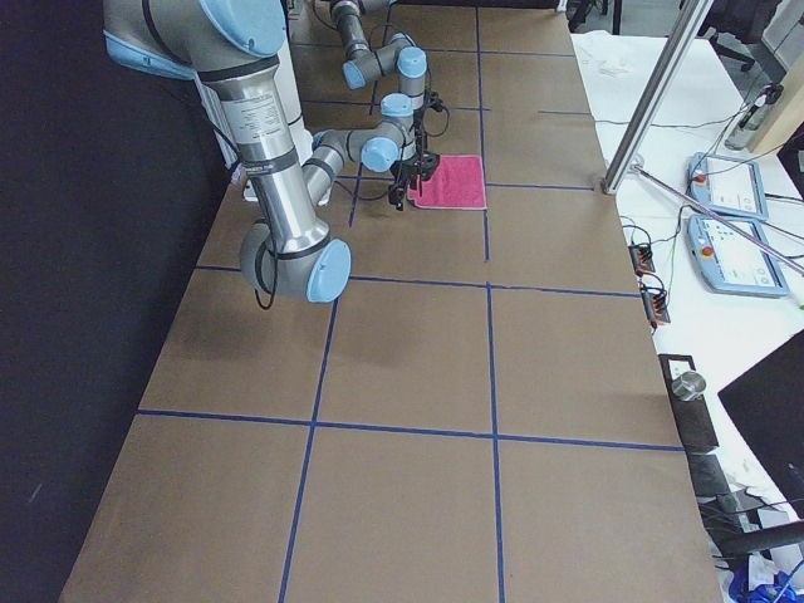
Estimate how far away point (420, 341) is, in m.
1.14
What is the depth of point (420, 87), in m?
1.31
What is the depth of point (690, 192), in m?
1.57
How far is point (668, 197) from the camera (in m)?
1.57
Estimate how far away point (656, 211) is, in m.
1.53
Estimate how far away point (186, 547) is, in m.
0.89
